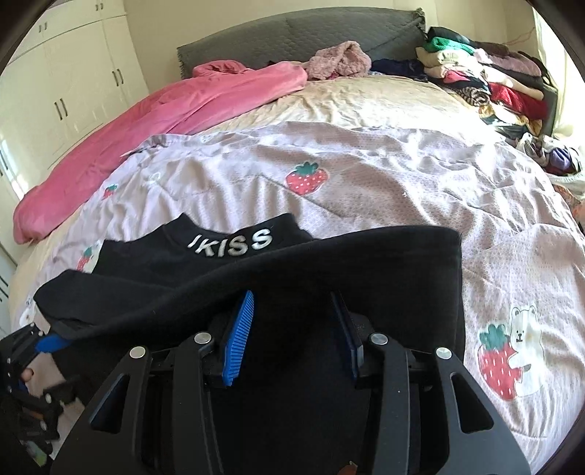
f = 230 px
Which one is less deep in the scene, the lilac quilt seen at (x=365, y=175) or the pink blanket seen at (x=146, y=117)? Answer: It's the lilac quilt.
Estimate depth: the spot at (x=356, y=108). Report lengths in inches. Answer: It's about 21.3 in away.
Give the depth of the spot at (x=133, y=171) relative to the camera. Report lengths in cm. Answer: The depth is 53.6 cm.
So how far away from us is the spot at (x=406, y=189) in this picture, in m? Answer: The depth is 0.214 m.
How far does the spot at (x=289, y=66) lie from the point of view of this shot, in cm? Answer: The spot at (x=289, y=66) sits about 85.0 cm away.
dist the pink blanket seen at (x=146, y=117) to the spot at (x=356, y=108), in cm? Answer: About 73.6 cm.
